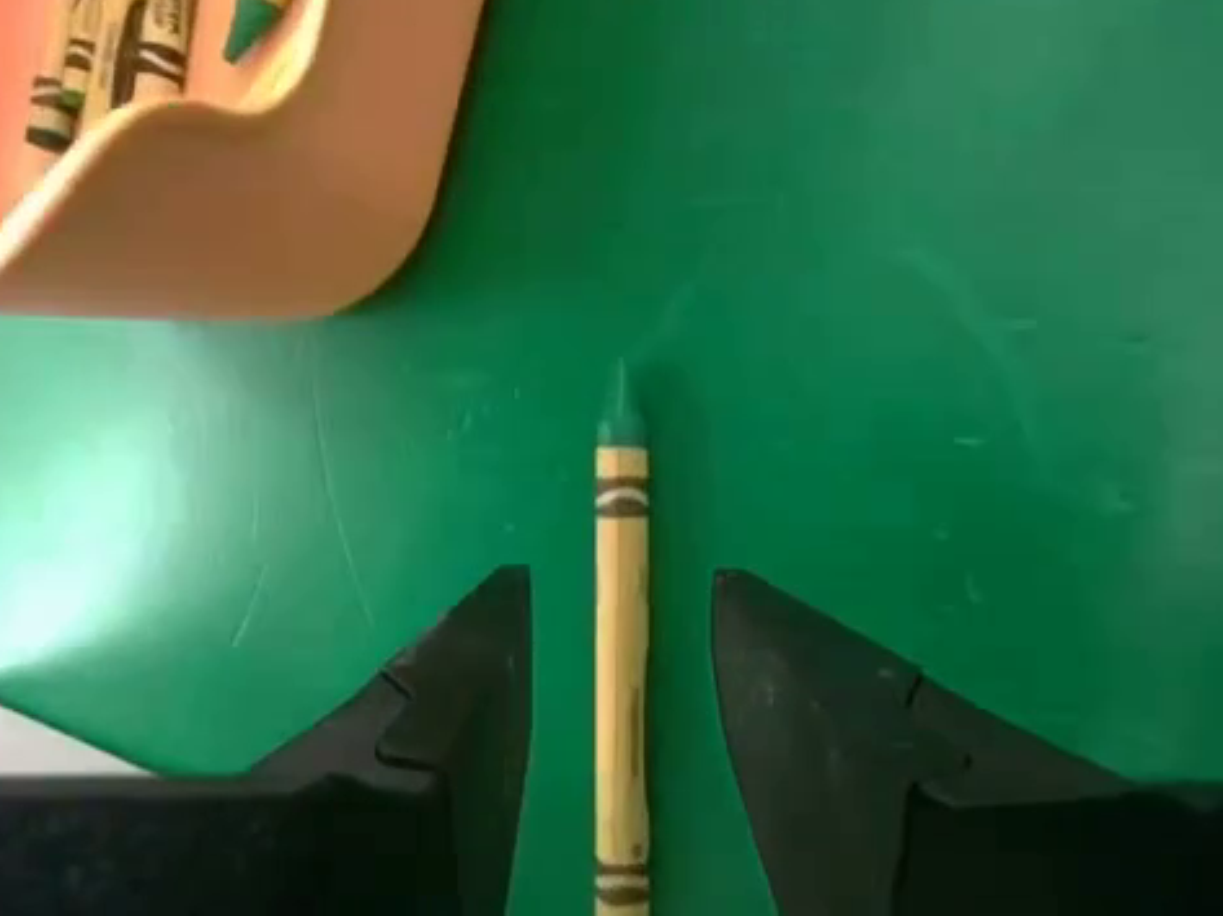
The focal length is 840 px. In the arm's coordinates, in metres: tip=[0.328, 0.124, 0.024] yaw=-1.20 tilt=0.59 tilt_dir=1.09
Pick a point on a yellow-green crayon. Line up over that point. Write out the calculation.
Yellow-green crayon: at (624, 448)
Where the gripper would land: (683, 590)
Offset right in the image ≈ -0.007 m
Offset up in the image ≈ 0.022 m
Image right, in the arm's axes = (cos(yaw), sin(yaw)) = (cos(-1.20), sin(-1.20)) = (0.362, -0.932)
Image up, in the arm's axes = (-sin(yaw), cos(yaw)) = (0.932, 0.362)
Move = offset right × image right + offset up × image up = -0.007 × (0.362, -0.932) + 0.022 × (0.932, 0.362) = (0.018, 0.014) m
Target = tip + move = (0.328, 0.124) + (0.018, 0.014) = (0.346, 0.138) m
Length of the move = √(0.018² + 0.014²) = 0.023 m
Already lined up (within 0.02 m)? 0.023 ≥ 0.02, so no
